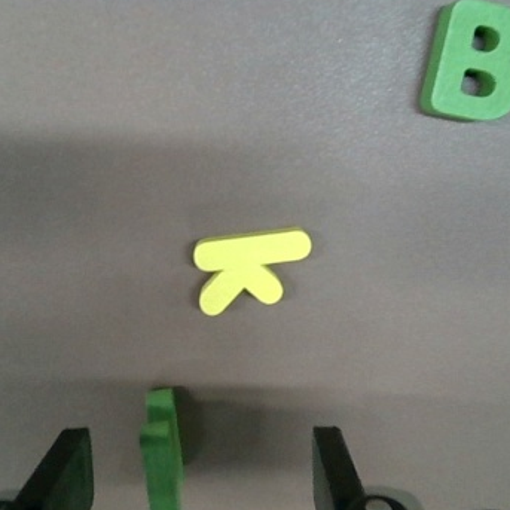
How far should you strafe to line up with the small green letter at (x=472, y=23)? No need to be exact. right 7 cm
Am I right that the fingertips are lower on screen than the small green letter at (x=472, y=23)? yes
